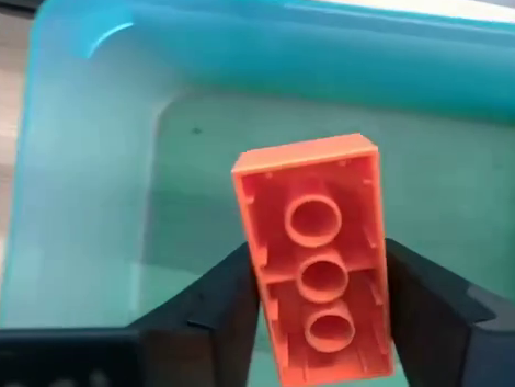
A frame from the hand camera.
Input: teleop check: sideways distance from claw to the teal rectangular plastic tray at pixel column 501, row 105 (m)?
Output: For the fingers to line up with the teal rectangular plastic tray at pixel column 501, row 105, the hand should shift 0.074 metres to the right.
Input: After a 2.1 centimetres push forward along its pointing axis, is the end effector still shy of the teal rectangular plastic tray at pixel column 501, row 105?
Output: yes
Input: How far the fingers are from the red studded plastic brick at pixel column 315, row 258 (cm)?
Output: Right now, the red studded plastic brick at pixel column 315, row 258 is 2.6 centimetres from the gripper tips.
